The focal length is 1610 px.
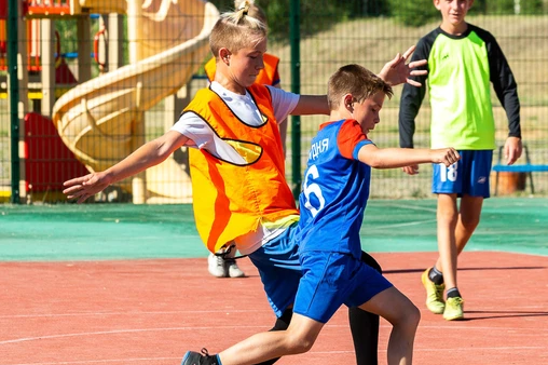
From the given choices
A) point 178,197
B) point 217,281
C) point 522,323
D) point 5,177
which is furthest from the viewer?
point 5,177

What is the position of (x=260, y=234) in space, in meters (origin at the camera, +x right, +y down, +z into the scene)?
(-0.06, 0.22, 6.82)

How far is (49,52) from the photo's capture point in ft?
67.5

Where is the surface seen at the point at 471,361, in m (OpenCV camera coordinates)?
(1.04, 0.94, 8.47)

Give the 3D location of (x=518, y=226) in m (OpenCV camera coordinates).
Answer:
(2.40, 0.43, 15.85)

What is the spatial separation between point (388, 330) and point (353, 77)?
127 inches

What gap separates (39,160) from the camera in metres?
18.4

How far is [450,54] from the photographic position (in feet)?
33.8

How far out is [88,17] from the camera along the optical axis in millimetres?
21149

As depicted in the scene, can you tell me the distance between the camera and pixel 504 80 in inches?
406

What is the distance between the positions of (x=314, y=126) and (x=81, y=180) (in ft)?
87.5

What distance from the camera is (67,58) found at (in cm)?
2694

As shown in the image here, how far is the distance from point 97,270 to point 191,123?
235 inches

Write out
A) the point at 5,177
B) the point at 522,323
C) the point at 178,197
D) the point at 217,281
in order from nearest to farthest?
the point at 522,323
the point at 217,281
the point at 178,197
the point at 5,177

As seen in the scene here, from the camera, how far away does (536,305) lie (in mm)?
10672

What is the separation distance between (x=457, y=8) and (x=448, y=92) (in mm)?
586

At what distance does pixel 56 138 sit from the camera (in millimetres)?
19172

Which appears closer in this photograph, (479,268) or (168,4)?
(479,268)

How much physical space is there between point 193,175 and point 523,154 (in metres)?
20.5

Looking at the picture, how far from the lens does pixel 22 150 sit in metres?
20.3

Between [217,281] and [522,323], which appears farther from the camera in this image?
[217,281]

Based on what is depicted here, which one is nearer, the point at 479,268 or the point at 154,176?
the point at 479,268

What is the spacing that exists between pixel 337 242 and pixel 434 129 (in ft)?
13.2
